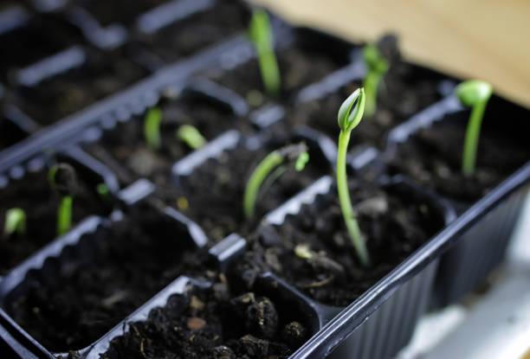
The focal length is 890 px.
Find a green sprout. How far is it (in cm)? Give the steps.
Location: (345, 125)
Edge pixels: (349, 96), (363, 264)
Apparent size = √((363 − 349)² + (264 − 96)²) = 169 px
Physical size ≈ 4.2 cm
Depth = focal length × physical size / apparent size = 890 × 4.2 / 169 = 22.1 cm
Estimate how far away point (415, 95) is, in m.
0.309
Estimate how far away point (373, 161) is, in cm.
27.5
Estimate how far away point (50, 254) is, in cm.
24.7
